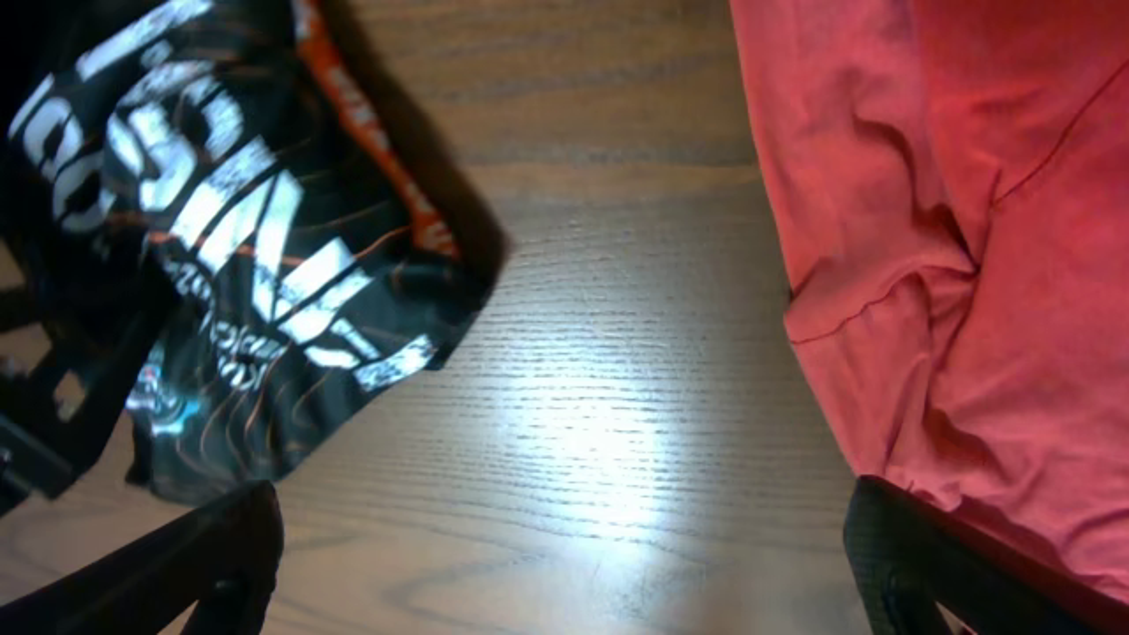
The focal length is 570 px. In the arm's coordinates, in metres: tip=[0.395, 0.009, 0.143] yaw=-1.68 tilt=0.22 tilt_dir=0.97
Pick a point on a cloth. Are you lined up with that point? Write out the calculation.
Cloth: at (201, 147)
Going straight down, the gripper lands at: (634, 282)
Gap right in the image ≈ -0.151 m
Gap up in the image ≈ 0.055 m
Image right, in the arm's axes = (cos(yaw), sin(yaw)) = (cos(-1.68), sin(-1.68)) = (-0.109, -0.994)
Image up, in the arm's axes = (-sin(yaw), cos(yaw)) = (0.994, -0.109)
Move = gap right * image right + gap up * image up = -0.151 * (-0.109, -0.994) + 0.055 * (0.994, -0.109) = (0.071, 0.144) m
Target = tip + move = (0.395, 0.009) + (0.071, 0.144) = (0.466, 0.153) m
Length of the move = sqrt(0.071^2 + 0.144^2) = 0.161 m
Lined up (within 0.02 m)? 0.161 >= 0.02, so no
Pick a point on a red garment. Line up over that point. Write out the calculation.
Red garment: at (939, 106)
Going straight down, the gripper lands at: (634, 282)
Gap right in the image ≈ 0.097 m
Gap up in the image ≈ 0.069 m
Image right, in the arm's axes = (cos(yaw), sin(yaw)) = (cos(-1.68), sin(-1.68)) = (-0.109, -0.994)
Image up, in the arm's axes = (-sin(yaw), cos(yaw)) = (0.994, -0.109)
Move = gap right * image right + gap up * image up = 0.097 * (-0.109, -0.994) + 0.069 * (0.994, -0.109) = (0.058, -0.104) m
Target = tip + move = (0.395, 0.009) + (0.058, -0.104) = (0.453, -0.095) m
Length of the move = sqrt(0.058^2 + (-0.104)^2) = 0.119 m
Lined up before moving (within 0.02 m)? 0.119 >= 0.02, so no
